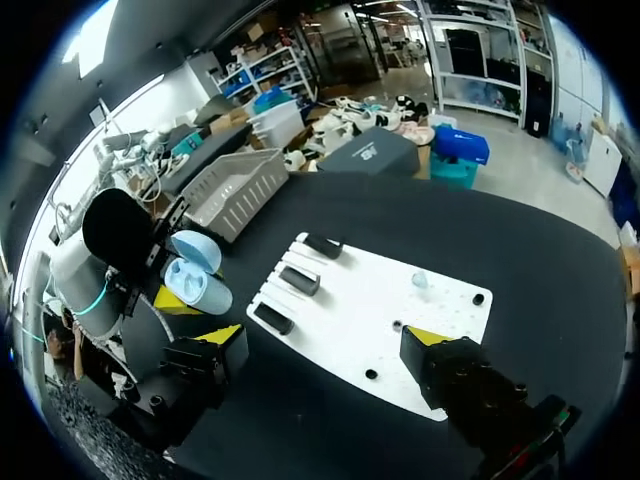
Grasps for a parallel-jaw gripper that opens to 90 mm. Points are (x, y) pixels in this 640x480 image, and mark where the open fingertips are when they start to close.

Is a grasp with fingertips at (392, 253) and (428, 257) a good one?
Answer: No

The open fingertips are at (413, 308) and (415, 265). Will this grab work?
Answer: Yes

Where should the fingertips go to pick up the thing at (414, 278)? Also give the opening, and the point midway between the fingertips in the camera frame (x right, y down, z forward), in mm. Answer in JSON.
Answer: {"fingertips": [[402, 284], [434, 288]], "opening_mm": 38, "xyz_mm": [108, 41, 222]}

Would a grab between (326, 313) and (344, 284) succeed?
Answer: No

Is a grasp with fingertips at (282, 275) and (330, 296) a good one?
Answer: Yes

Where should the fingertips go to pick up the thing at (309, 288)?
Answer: [[295, 298], [312, 272]]

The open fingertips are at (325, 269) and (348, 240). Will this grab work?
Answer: Yes

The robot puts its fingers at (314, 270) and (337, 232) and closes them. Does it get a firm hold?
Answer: Yes

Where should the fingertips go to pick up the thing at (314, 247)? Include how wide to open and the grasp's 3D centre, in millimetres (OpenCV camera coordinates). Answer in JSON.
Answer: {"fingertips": [[317, 261], [333, 239]], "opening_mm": 41, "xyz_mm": [2, -1, 300]}

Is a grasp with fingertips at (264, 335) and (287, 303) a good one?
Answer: Yes

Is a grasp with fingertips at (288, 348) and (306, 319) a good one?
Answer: No

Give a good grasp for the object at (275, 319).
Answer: [[269, 334], [287, 307]]

